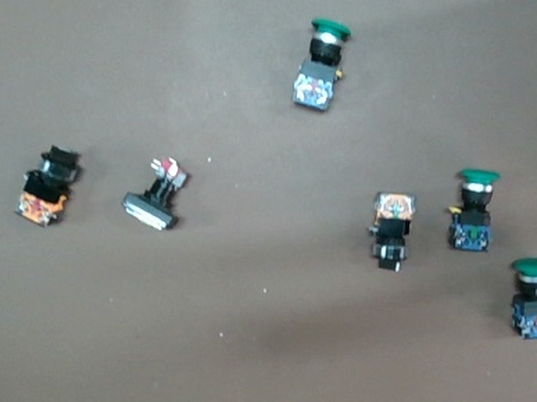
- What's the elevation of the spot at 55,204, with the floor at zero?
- 0.9 inches.
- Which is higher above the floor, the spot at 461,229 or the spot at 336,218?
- The spot at 461,229.
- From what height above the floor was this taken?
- 21.5 inches.
